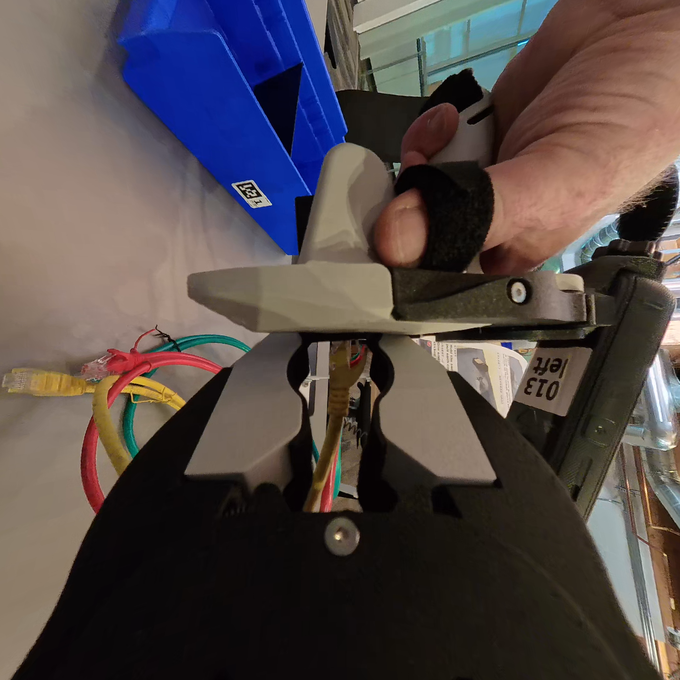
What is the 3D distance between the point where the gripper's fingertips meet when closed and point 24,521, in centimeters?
22.1

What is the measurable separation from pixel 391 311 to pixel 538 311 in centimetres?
4.4

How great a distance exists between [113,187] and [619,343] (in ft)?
1.07

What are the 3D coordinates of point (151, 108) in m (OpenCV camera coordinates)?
(-0.165, -0.201, 0.248)

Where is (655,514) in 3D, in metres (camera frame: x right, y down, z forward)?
(3.046, 1.685, 2.756)

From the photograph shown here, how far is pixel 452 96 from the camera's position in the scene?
132 millimetres

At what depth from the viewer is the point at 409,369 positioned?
3.72 inches

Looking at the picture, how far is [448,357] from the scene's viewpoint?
40.0 centimetres

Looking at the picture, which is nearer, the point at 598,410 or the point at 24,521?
the point at 598,410

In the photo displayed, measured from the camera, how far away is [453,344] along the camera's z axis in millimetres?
409

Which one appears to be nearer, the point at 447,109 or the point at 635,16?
the point at 635,16

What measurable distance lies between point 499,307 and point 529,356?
3.94 meters

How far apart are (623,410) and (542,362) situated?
0.04 metres

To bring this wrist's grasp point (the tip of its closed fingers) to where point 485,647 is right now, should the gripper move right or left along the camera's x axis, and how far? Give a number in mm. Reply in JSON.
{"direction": "right", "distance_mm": 19}

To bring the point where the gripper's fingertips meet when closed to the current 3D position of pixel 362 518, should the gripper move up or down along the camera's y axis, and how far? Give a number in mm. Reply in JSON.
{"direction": "down", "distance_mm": 47}

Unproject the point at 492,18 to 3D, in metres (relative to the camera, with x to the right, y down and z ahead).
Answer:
(2.014, -4.246, 3.769)

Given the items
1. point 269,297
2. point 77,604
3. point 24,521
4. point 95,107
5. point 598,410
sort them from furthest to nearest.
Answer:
point 95,107 > point 24,521 > point 598,410 > point 269,297 > point 77,604

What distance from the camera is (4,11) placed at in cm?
16.7

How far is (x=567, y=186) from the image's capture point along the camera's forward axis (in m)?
0.09

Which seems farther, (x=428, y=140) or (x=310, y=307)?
(x=428, y=140)

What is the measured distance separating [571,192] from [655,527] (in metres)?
4.28

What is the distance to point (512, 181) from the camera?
0.272 feet

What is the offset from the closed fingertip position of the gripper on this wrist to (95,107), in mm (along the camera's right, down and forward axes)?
(-181, -157, 58)

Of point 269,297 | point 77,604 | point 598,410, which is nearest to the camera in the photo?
point 77,604

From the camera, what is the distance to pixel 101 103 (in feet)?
0.70

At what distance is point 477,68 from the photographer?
4309 millimetres
